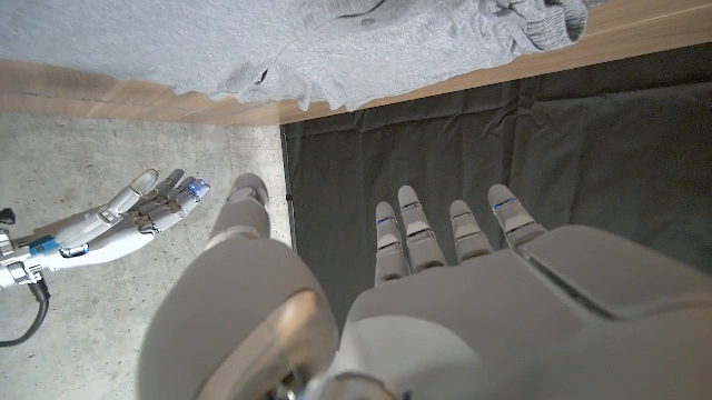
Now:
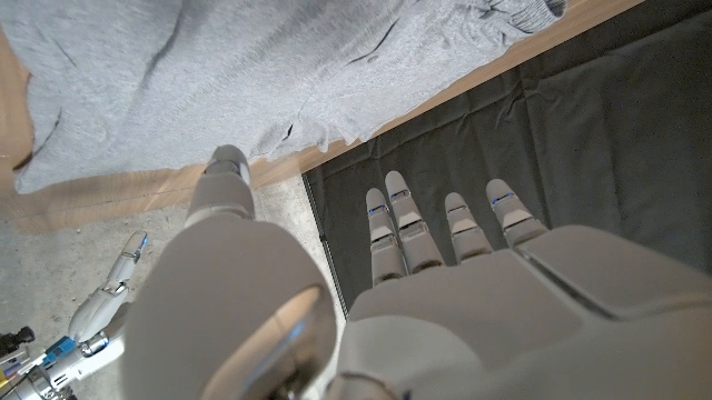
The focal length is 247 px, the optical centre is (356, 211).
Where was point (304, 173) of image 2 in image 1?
[282, 125]
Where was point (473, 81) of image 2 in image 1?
[473, 81]
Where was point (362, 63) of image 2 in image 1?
[355, 23]
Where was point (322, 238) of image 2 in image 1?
[288, 197]
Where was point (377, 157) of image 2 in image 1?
[361, 131]
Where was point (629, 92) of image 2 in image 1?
[609, 140]
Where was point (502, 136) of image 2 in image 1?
[485, 146]
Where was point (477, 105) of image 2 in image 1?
[471, 107]
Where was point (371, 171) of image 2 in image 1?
[351, 143]
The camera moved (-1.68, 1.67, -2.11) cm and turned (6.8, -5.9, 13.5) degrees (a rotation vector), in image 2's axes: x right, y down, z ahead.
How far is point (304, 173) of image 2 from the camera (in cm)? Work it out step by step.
Same point in image 1: (282, 125)
Lens distortion: small
Without the rotation = (282, 125) rotated by (-6.8, 5.9, -13.5) degrees = (297, 174)
Shift in x = 297 - 304 = -7 px, too small to triangulate
Depth: about 102.7 cm
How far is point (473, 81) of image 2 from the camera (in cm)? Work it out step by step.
Same point in image 1: (473, 81)
Lens distortion: small, but non-square pixels can throw off triangulation
Depth: about 51.7 cm
